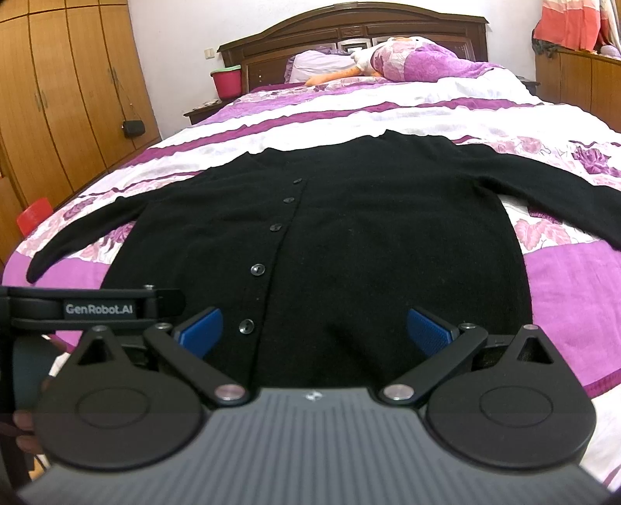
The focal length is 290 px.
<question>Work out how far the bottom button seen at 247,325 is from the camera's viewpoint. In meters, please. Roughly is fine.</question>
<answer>0.20</answer>
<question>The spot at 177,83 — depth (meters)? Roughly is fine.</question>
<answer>2.16</answer>
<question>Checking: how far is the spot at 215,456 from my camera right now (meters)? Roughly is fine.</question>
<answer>0.04</answer>
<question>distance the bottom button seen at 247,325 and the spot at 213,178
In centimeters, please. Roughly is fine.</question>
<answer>32</answer>
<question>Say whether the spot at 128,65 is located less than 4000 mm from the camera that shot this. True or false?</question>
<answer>True.</answer>
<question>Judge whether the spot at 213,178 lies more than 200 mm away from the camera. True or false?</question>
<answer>True.</answer>
